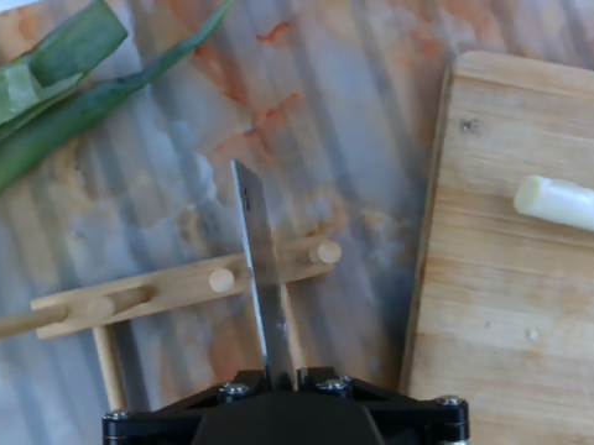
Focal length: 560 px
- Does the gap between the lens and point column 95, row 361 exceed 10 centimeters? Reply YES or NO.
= YES
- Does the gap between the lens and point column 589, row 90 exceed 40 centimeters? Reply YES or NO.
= NO
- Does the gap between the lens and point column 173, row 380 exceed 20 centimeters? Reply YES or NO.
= YES
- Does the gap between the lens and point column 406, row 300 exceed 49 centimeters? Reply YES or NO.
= NO
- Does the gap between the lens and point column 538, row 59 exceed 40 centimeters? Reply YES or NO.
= NO
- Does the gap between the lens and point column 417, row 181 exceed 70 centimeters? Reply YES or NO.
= NO
